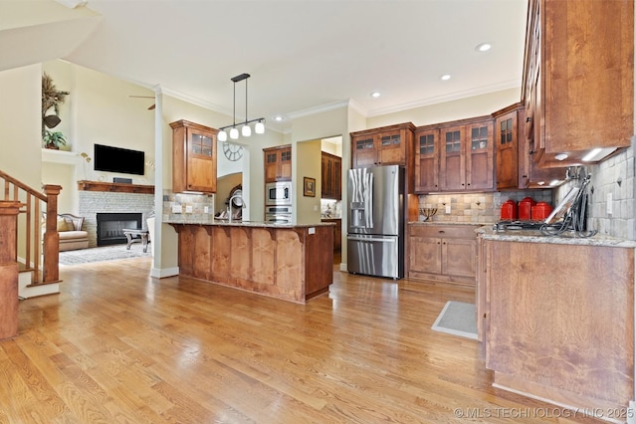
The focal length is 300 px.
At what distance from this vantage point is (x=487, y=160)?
4.38 metres

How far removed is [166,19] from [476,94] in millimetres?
4399

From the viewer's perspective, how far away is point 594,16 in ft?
5.09

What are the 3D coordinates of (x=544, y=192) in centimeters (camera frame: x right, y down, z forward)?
(321, -27, 423)

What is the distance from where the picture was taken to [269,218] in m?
6.83

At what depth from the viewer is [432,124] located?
4807 millimetres

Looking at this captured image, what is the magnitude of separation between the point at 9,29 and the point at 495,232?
13.4ft

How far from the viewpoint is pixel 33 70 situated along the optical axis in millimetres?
4519

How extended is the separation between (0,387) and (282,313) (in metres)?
2.03

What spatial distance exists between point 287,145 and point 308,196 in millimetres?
1285

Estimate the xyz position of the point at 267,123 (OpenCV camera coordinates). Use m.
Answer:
(-1.13, -1.95, 6.63)

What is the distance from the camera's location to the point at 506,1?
8.97ft

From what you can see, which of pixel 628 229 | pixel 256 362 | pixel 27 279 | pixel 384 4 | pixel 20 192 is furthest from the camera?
pixel 20 192

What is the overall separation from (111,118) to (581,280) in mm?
11245

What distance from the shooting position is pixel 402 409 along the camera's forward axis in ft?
5.20

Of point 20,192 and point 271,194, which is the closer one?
point 20,192

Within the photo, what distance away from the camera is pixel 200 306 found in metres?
3.36

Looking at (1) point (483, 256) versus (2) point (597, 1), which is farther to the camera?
(1) point (483, 256)

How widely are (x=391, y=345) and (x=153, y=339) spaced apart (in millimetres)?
1928

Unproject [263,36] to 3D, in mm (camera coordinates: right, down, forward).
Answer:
(-603, -1930, 3286)

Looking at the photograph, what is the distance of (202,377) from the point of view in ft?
6.18

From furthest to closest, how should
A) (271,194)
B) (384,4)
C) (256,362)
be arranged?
(271,194), (384,4), (256,362)

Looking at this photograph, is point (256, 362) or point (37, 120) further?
point (37, 120)
